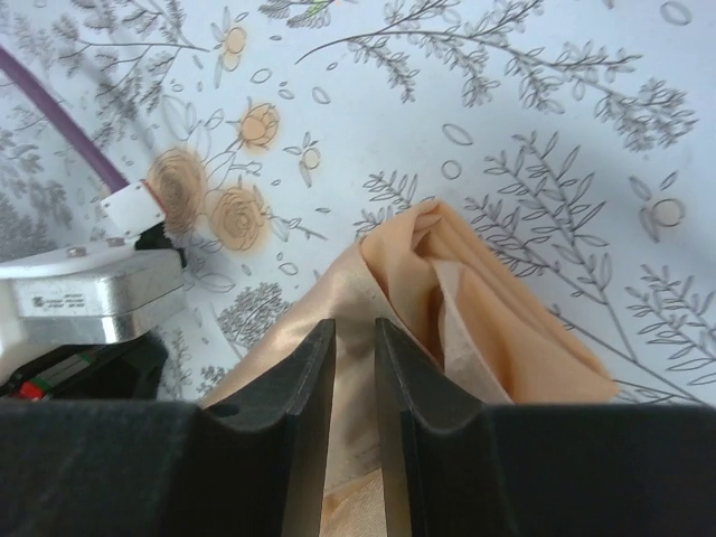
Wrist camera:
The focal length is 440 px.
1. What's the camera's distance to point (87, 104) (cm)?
23 centimeters.
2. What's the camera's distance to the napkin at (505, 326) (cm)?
12 centimeters.
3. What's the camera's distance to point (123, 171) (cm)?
22 centimeters.
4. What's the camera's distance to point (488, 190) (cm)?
14 centimeters.
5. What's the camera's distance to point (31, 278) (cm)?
14 centimeters.
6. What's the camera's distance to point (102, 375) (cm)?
19 centimeters.
